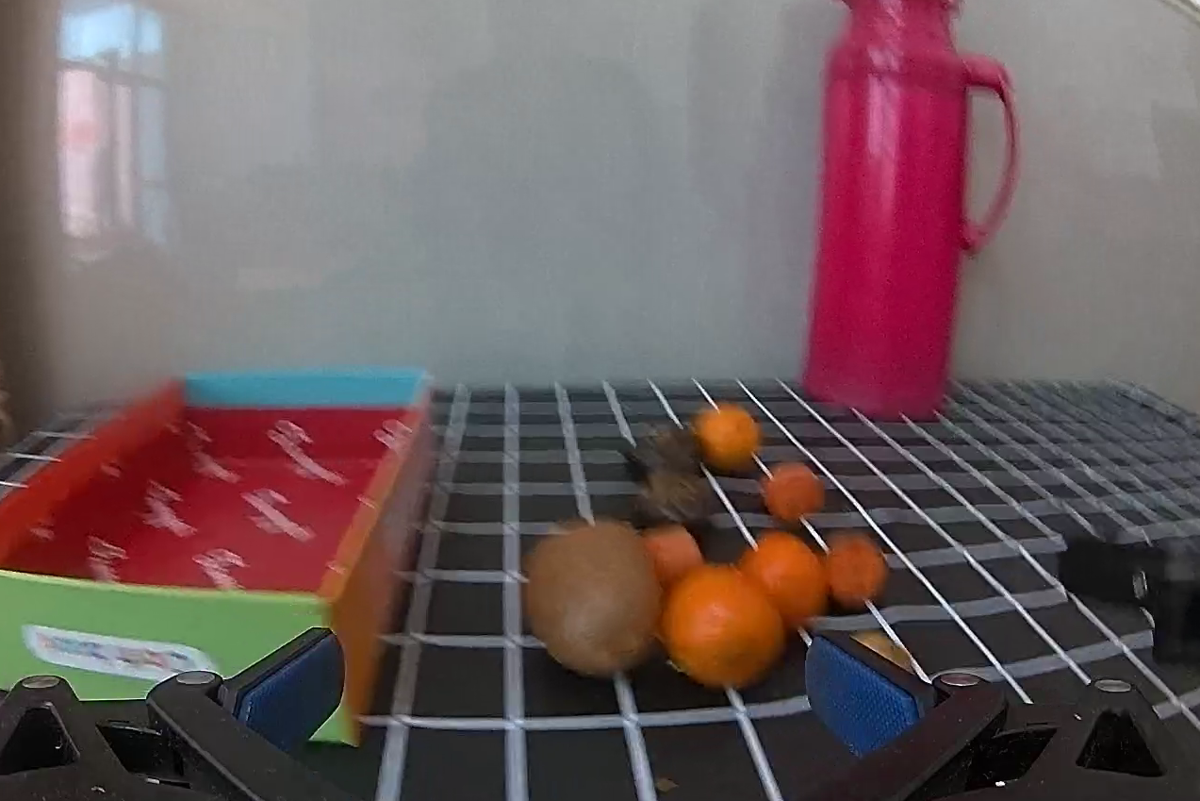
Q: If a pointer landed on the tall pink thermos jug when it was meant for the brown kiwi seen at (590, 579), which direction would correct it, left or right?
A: left
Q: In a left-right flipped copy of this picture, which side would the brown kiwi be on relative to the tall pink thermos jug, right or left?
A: right
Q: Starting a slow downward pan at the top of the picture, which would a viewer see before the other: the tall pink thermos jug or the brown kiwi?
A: the tall pink thermos jug
